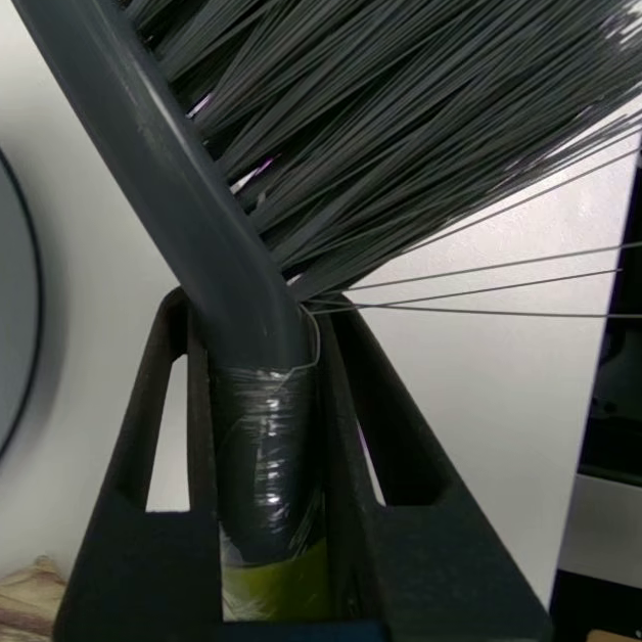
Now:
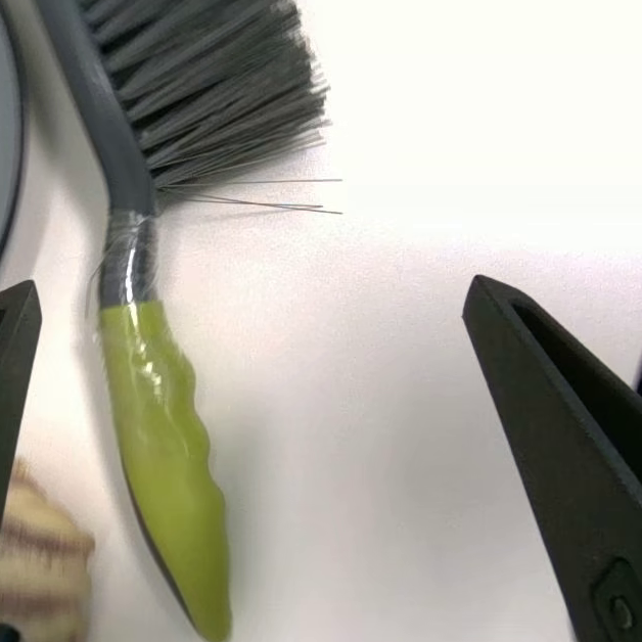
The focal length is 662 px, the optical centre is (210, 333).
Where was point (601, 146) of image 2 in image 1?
[530, 237]
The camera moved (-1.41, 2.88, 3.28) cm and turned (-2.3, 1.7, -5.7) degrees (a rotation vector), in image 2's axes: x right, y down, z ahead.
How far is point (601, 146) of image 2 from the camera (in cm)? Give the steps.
Same point in image 1: (530, 237)
Lens distortion: small
Without the rotation = (530, 237) rotated by (2.3, -1.7, 5.7) degrees = (517, 242)
Parallax in y = 242 - 146 = 96 px
Pixels from centre = 242 - 333 = -91 px
Depth = (focal length * move down - pixels from centre * move ahead) / parallax = (662 * 2.88 - (-91) * 3.28) / 96 = (1906.56 - (-298.48)) / 96 = 2205.04 / 96 = 23.0 cm
